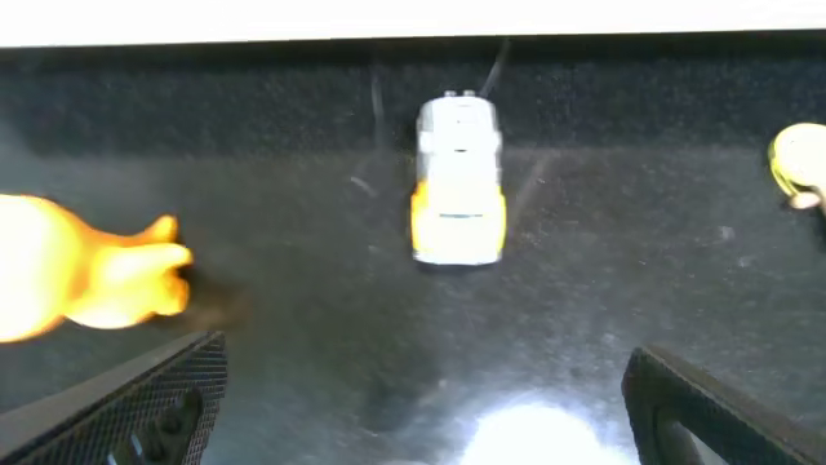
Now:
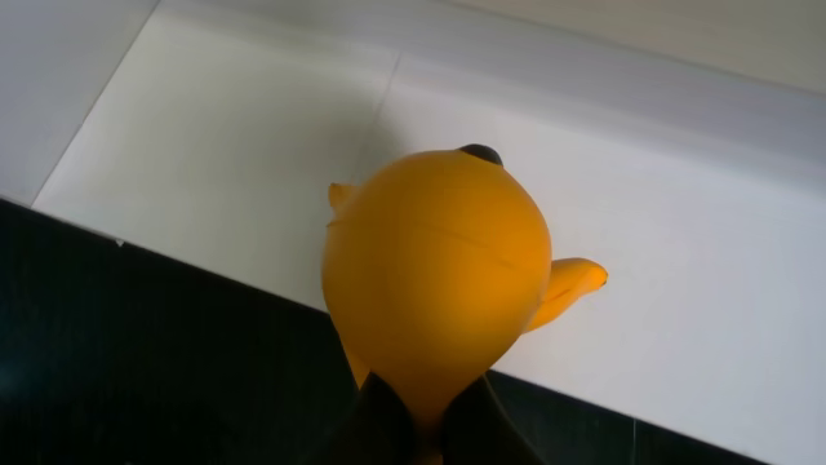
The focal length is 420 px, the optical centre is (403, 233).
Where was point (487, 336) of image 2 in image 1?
moved
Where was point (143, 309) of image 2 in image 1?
out of view
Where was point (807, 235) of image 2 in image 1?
out of view
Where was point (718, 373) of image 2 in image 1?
out of view
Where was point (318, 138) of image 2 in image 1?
out of view
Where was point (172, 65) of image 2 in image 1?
out of view
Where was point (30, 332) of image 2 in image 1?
out of view
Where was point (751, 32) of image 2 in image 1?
out of view
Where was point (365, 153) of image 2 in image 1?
out of view
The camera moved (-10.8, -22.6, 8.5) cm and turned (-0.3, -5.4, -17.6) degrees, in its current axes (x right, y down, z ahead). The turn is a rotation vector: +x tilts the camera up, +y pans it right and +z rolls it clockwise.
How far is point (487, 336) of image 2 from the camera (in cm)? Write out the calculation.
In image 1: it moved, so can't triangulate
Depth by eye ≈ 8.0 cm
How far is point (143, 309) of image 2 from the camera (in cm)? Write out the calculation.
In image 1: out of view, so can't triangulate
Depth by eye ≈ 29.7 cm
